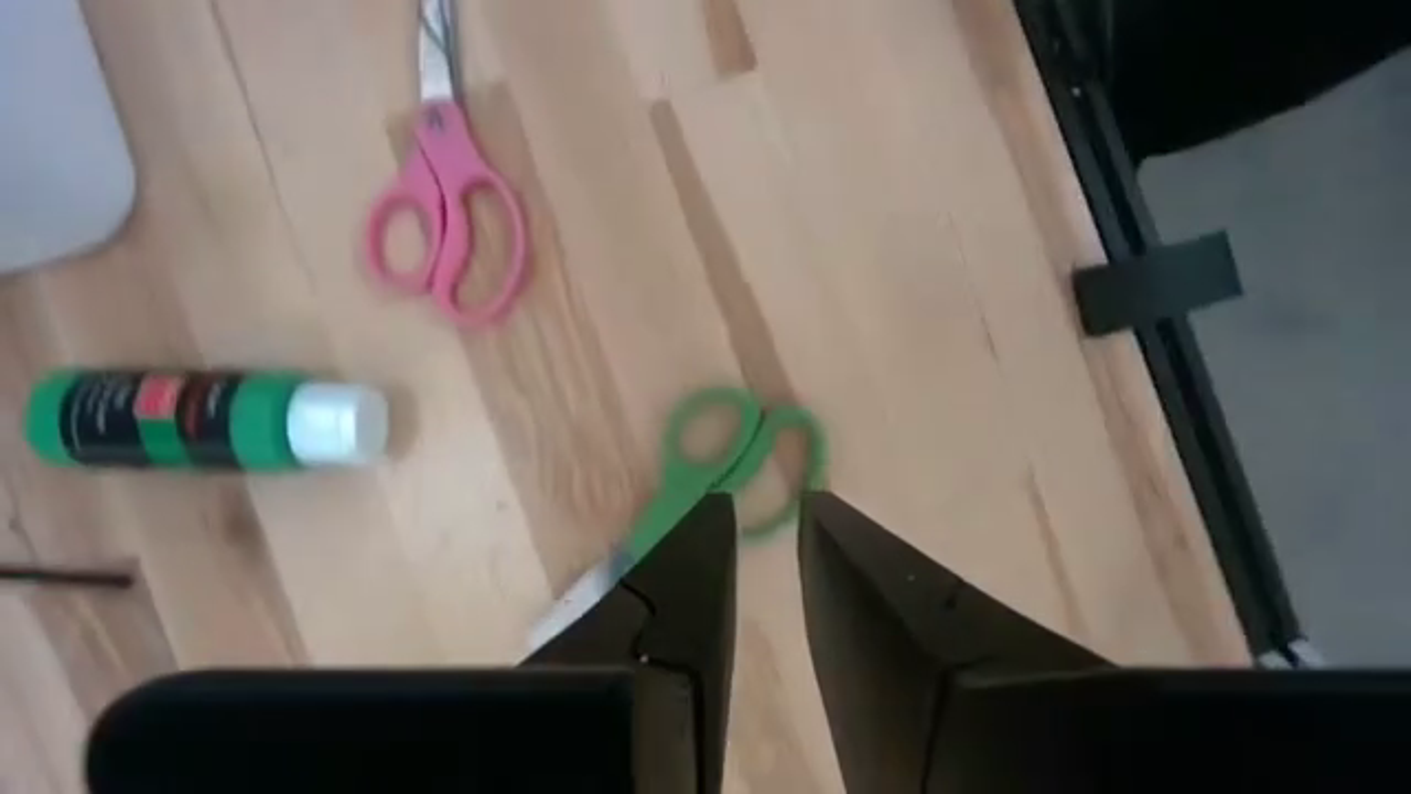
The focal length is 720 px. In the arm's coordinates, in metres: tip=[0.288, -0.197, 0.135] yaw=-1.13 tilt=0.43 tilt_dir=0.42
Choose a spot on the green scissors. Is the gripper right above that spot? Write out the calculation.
Green scissors: pixel (693, 477)
Where the gripper would land: (736, 491)
Gap right in the picture: about -0.015 m
Gap up in the picture: about 0.005 m
Picture right, in the arm's axes = (cos(yaw), sin(yaw)) = (cos(-1.13), sin(-1.13)) = (0.427, -0.904)
Picture up, in the arm's axes = (-sin(yaw), cos(yaw)) = (0.904, 0.427)
Move = gap right * picture right + gap up * picture up = -0.015 * (0.427, -0.904) + 0.005 * (0.904, 0.427) = (-0.002, 0.016) m
New position = tip + move = (0.288, -0.197) + (-0.002, 0.016) = (0.286, -0.181) m
Distance to move = sqrt((-0.002)^2 + 0.016^2) = 0.016 m
Lined up (within 0.02 m)? 0.016 < 0.02, so yes
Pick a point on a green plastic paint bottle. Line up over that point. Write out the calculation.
Green plastic paint bottle: pixel (111, 417)
Where the gripper would land: (736, 491)
Gap right in the picture: about -0.191 m
Gap up in the picture: about 0.024 m
Picture right, in the arm's axes = (cos(yaw), sin(yaw)) = (cos(-1.13), sin(-1.13)) = (0.427, -0.904)
Picture up, in the arm's axes = (-sin(yaw), cos(yaw)) = (0.904, 0.427)
Move = gap right * picture right + gap up * picture up = -0.191 * (0.427, -0.904) + 0.024 * (0.904, 0.427) = (-0.060, 0.183) m
New position = tip + move = (0.288, -0.197) + (-0.060, 0.183) = (0.228, -0.014) m
Distance to move = sqrt((-0.060)^2 + 0.183^2) = 0.193 m
Lined up already (within 0.02 m)? 0.193 >= 0.02, so no
